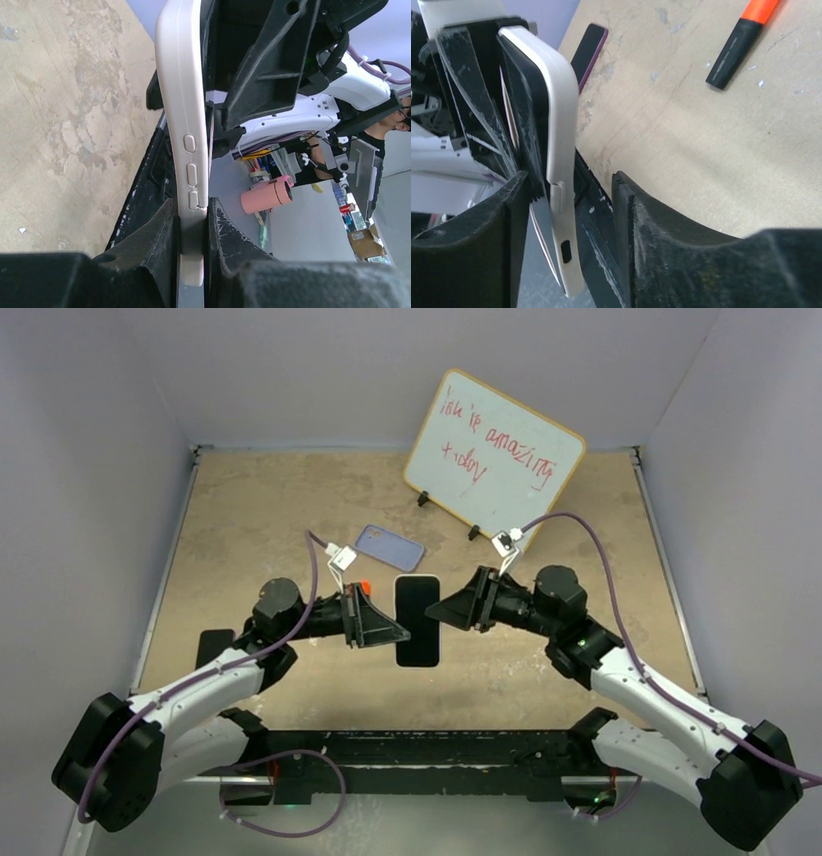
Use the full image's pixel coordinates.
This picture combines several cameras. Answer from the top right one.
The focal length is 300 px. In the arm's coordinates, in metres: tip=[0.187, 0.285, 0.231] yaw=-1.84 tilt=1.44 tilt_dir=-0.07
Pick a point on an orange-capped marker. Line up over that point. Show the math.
Orange-capped marker: at (743, 35)
Spot straight below the gripper: (783, 222)
Offset right in the picture ≈ 0.022 m (measured in the arm's xy plane; from this camera angle, the point appears left of the landing spot)
Offset up in the picture ≈ 0.184 m
Picture right, in the arm's axes = (cos(yaw), sin(yaw)) = (cos(-1.84), sin(-1.84)) = (-0.266, -0.964)
Picture up, in the arm's axes = (-sin(yaw), cos(yaw)) = (0.964, -0.266)
Move = offset right · picture right + offset up · picture up = 0.022 · (-0.266, -0.964) + 0.184 · (0.964, -0.266) = (0.172, -0.070) m
New position = tip + move = (0.187, 0.285) + (0.172, -0.070) = (0.359, 0.215) m
Length of the move = √(0.172² + (-0.070)²) = 0.186 m
Already lined up (within 0.02 m)? 0.186 ≥ 0.02, so no
